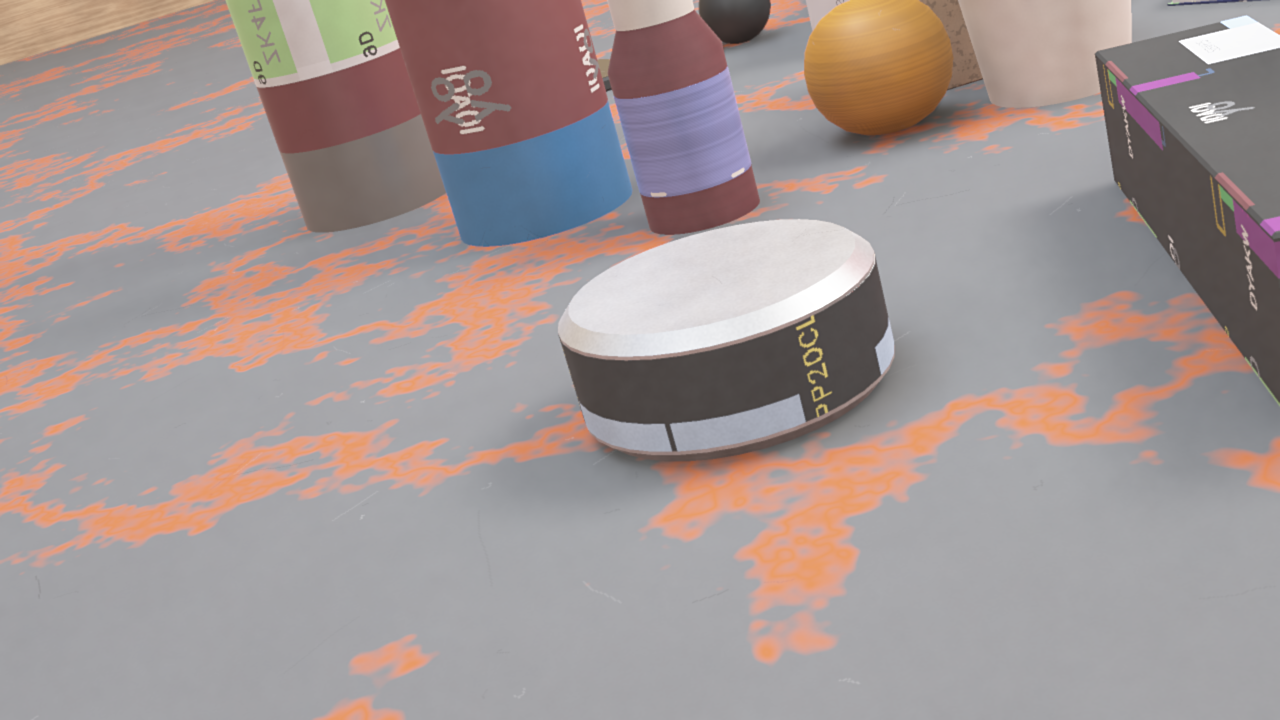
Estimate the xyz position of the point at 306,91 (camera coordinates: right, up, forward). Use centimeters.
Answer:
(-15.2, 12.3, 68.7)

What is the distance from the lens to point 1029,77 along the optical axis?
0.589 metres

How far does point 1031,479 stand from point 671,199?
259 millimetres

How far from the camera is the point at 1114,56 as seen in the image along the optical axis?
45.7cm

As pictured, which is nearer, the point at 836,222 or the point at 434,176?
the point at 836,222

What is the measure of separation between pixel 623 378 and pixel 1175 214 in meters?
0.152

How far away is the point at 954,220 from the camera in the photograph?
0.492 m

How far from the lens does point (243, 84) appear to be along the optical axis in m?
1.371

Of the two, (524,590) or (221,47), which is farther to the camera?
(221,47)

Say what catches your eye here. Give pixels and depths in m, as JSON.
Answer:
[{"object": "bottle", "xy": [679, 117], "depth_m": 0.541}]

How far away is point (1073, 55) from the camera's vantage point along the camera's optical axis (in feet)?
1.903

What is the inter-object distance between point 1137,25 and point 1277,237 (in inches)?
16.28

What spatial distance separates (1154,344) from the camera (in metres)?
0.366

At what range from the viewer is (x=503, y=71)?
582 mm

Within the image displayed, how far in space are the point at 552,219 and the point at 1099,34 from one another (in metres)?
0.224

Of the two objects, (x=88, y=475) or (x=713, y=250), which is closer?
(x=713, y=250)

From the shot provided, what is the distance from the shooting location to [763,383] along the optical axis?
14.14 inches

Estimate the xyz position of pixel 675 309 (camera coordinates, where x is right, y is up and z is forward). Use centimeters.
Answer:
(0.9, 1.3, 37.4)
